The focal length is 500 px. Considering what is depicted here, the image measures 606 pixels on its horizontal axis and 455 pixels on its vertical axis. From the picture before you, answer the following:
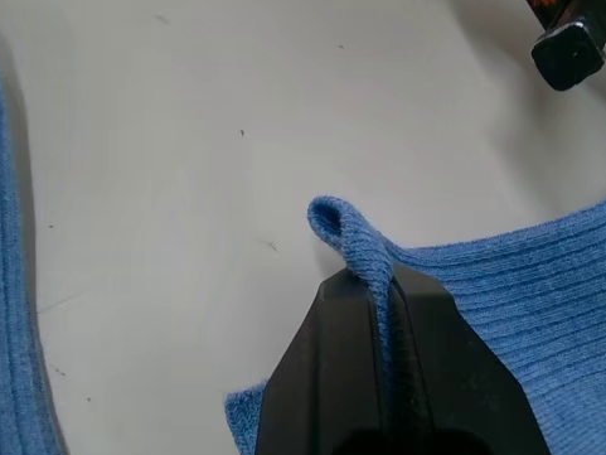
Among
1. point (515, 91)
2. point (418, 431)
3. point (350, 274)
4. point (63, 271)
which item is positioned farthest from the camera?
point (515, 91)

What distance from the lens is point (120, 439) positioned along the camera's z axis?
0.10m

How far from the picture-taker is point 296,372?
0.07 m

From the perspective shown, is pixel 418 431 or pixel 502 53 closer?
pixel 418 431

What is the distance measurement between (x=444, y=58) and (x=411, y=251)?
0.10 meters

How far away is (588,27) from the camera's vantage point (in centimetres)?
12.3

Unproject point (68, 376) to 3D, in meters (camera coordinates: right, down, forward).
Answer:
(-0.051, 0.032, 0.110)

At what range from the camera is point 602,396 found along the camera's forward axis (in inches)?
4.01

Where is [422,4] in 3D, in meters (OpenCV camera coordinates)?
(0.046, -0.085, 0.185)

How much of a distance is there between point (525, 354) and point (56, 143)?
13.2cm

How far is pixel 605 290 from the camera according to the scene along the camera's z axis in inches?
4.35

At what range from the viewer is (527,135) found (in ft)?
0.52

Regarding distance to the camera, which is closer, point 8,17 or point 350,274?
point 350,274

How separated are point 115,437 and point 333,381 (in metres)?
0.06

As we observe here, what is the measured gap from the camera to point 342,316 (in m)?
0.07

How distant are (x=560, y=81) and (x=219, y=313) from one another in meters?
0.11

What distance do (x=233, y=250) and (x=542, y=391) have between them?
79mm

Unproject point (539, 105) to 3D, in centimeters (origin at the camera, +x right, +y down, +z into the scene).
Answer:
(8.2, -4.3, 16.6)

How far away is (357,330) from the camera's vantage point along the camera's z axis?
0.228 ft

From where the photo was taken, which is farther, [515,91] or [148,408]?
[515,91]

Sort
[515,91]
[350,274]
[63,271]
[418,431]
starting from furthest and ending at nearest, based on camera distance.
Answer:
[515,91], [63,271], [350,274], [418,431]

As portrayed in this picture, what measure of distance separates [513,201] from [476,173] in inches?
0.55

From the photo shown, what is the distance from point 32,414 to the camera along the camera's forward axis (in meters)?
0.10
